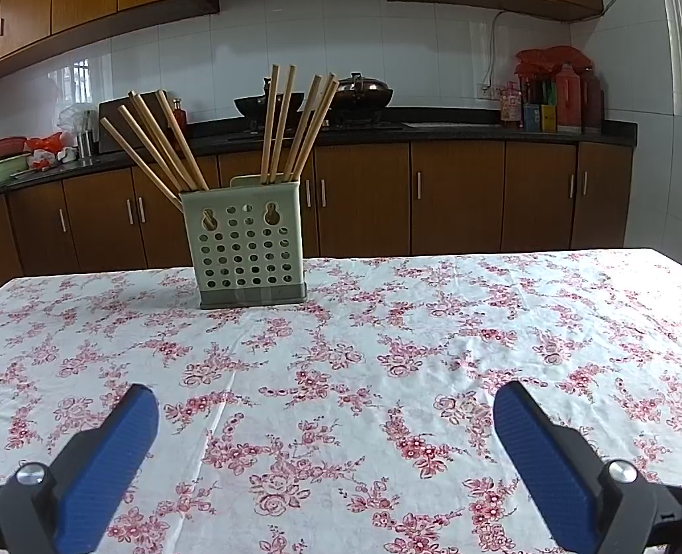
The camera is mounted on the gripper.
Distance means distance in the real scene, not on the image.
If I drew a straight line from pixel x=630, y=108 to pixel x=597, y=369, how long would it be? About 196.4 cm
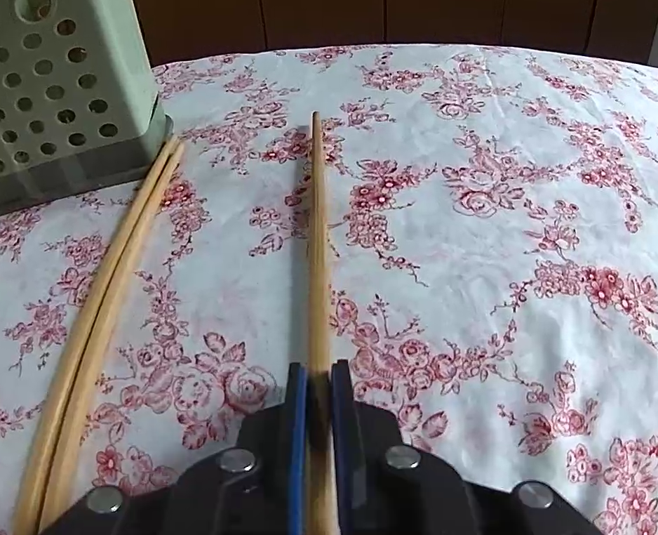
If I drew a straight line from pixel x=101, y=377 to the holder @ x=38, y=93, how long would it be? About 13.5 cm
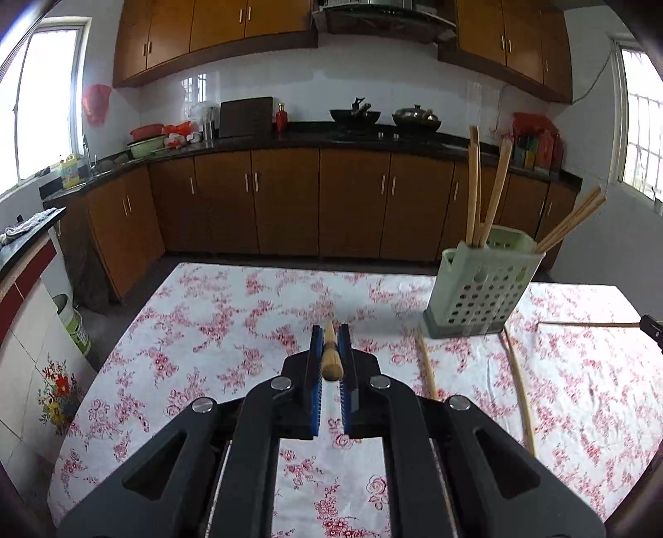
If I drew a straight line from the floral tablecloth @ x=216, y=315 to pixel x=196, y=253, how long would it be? About 159.5 cm
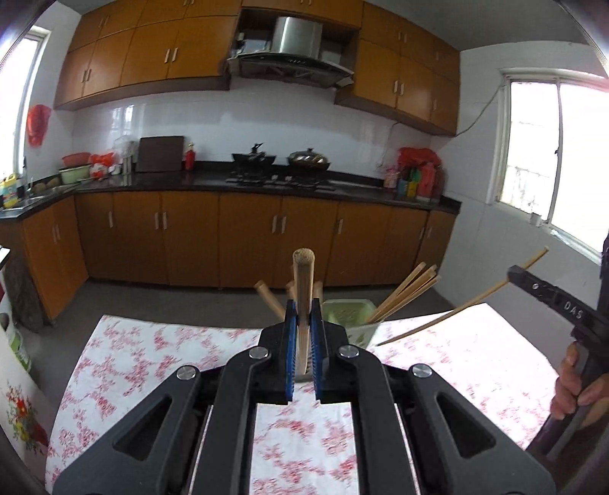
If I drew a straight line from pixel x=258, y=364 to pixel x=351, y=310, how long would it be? About 35.0 cm
